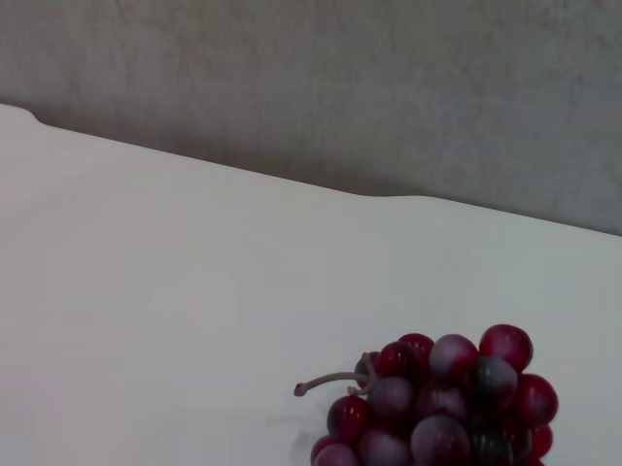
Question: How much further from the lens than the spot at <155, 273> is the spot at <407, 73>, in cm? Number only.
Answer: 6.8

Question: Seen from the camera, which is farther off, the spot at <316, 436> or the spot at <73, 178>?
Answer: spot at <73, 178>

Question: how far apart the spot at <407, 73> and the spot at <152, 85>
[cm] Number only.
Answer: 23.1

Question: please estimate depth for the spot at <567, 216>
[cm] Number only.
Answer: 44.6

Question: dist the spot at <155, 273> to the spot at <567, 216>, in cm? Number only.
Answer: 30.1

